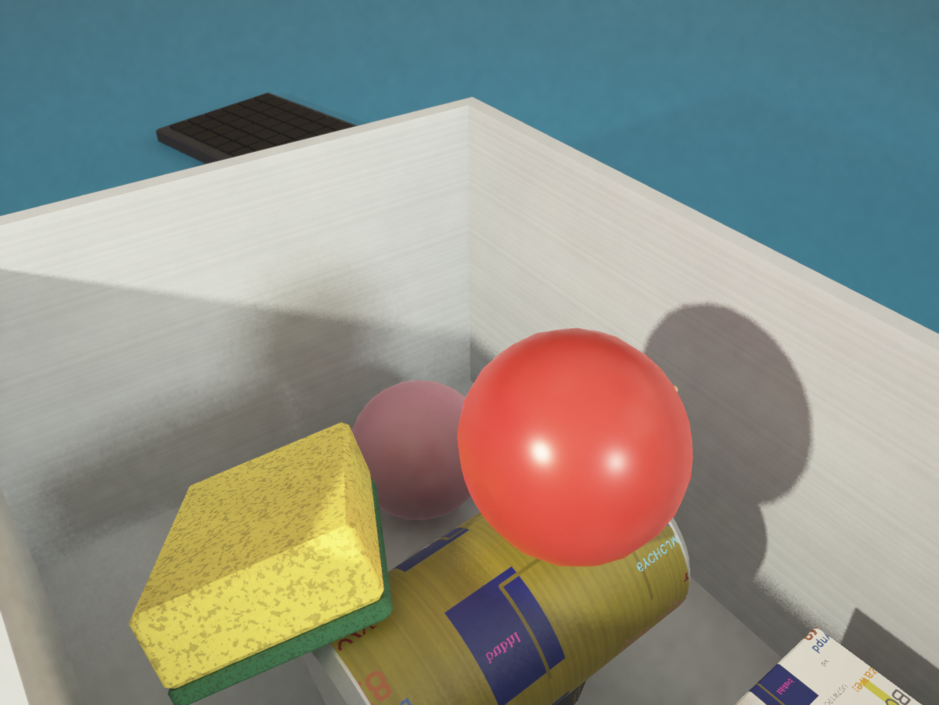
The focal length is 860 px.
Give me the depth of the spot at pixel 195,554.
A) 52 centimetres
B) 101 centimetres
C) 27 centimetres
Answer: C
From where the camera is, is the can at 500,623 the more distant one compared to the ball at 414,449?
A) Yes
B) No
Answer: B
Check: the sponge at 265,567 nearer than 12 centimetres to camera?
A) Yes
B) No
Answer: B
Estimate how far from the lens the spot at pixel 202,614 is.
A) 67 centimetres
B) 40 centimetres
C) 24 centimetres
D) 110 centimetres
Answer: C
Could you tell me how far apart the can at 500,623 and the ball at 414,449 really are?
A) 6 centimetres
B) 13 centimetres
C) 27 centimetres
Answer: B
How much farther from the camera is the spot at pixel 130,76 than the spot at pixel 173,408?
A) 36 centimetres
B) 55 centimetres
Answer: B
